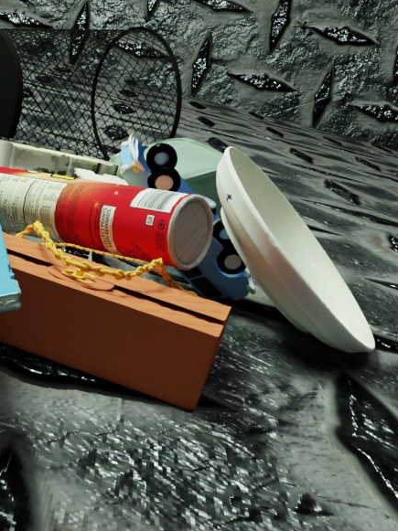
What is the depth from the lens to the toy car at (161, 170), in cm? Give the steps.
Edge pixels: (131, 133), (231, 299)
Physical span across the view ≈ 14.8 cm
Span in the image = √((231 − 131)² + (299 − 133)²) = 194 px
Focal length ≈ 840 px
Distance = focal length × physical span ÷ span in the image = 840 × 14.8 ÷ 194 = 64.1 cm
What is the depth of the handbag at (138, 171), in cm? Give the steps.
Edge pixels: (111, 156), (215, 191)
Physical span across the view ≈ 11.6 cm
Span in the image = √((215 − 111)² + (191 − 156)²) = 110 px
Distance = focal length × physical span ÷ span in the image = 840 × 11.6 ÷ 110 = 88.6 cm
